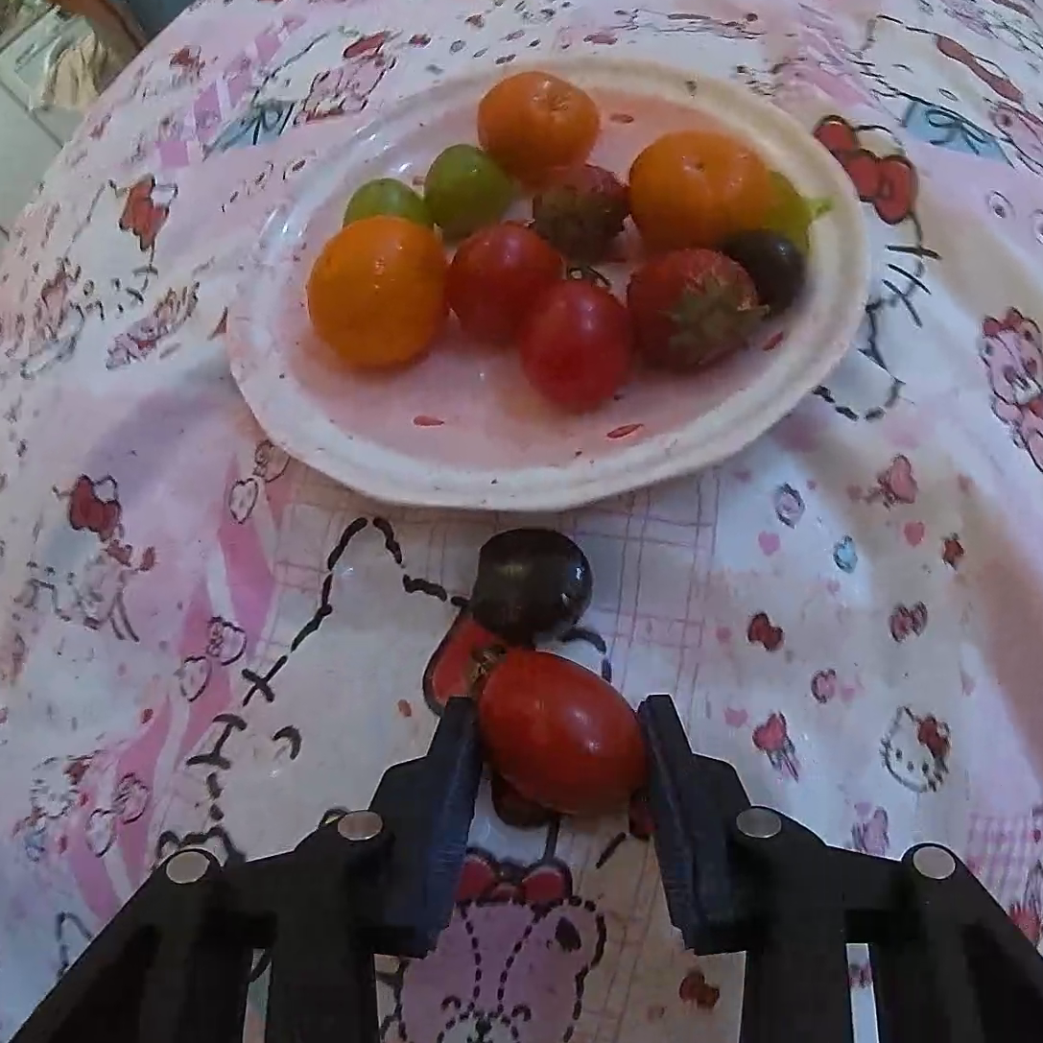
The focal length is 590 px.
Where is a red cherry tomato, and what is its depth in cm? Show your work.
Location: (559, 733)
Edges: (531, 799), (593, 674)
Size in the image = √((593 - 531)² + (799 - 674)²) = 140 px
Physical size ≈ 2.7 cm
Distance = focal length × physical size / size in the image = 590 × 2.7 / 140 = 11.4 cm
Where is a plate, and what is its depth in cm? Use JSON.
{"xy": [447, 430], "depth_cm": 15.4}
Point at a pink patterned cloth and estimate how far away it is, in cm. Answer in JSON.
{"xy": [1017, 604], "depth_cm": 10.3}
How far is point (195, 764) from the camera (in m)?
0.122
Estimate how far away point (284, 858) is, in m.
0.069
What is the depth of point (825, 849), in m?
0.069
